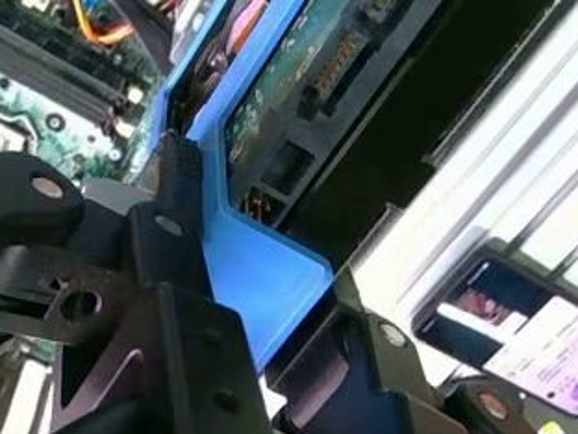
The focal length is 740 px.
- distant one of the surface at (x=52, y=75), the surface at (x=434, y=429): The surface at (x=52, y=75)
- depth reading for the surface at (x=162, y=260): 10.3 cm
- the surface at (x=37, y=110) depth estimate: 40.8 cm
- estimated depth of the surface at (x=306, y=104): 12.9 cm
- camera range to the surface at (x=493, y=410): 12.1 cm
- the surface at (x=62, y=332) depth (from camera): 10.3 cm
